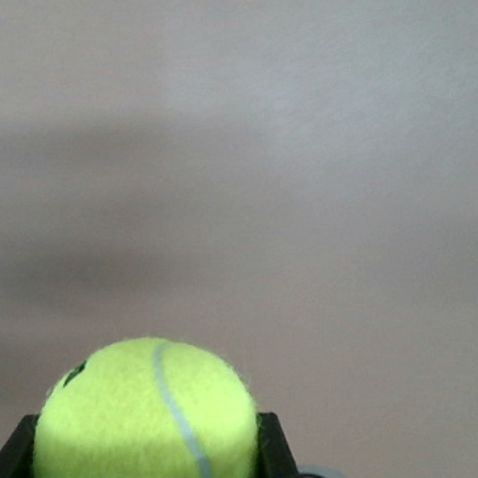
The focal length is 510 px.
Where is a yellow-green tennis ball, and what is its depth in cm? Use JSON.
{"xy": [146, 436], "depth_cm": 12.0}
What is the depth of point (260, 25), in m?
0.36
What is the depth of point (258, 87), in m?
0.37
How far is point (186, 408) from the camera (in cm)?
12.4
